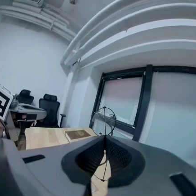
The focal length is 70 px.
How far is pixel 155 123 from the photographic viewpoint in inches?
22.96

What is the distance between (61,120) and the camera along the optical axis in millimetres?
1298

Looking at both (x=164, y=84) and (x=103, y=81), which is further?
(x=103, y=81)

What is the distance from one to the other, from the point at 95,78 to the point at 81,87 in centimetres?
34.3

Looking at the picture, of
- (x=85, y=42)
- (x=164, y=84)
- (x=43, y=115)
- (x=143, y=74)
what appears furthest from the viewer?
(x=85, y=42)

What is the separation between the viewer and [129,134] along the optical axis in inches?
30.09

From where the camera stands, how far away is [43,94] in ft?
4.94

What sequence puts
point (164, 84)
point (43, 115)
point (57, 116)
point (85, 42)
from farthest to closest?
point (85, 42) → point (57, 116) → point (164, 84) → point (43, 115)

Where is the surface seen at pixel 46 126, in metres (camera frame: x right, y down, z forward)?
(-1.119, 0.574, 1.215)

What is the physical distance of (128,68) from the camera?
95.3 cm

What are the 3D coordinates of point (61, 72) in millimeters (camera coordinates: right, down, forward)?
(-1021, -704, 1749)

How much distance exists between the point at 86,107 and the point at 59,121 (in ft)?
2.93

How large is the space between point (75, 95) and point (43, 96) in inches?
30.02

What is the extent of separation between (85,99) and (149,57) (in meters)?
1.12

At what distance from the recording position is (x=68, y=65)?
5.809 feet

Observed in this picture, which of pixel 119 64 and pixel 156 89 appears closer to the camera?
pixel 156 89

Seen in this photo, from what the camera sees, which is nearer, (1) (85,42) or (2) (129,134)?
(2) (129,134)

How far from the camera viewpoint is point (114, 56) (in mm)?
868

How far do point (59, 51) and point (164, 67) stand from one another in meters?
2.38

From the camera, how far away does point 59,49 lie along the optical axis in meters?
1.60

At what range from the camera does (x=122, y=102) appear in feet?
3.24

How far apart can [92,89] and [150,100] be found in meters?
0.97

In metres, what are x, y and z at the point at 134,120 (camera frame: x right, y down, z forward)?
(0.438, 0.273, 0.717)
